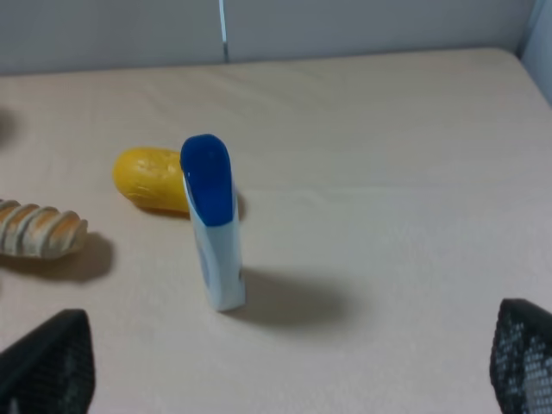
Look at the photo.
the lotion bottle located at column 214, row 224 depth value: 36.0 centimeters
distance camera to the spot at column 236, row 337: 44.7 centimeters
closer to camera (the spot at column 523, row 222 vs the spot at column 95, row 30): The spot at column 523, row 222
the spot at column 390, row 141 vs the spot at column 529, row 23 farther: The spot at column 529, row 23
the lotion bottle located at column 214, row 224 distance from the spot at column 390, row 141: 30.8 centimeters
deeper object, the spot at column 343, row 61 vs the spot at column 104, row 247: The spot at column 343, row 61
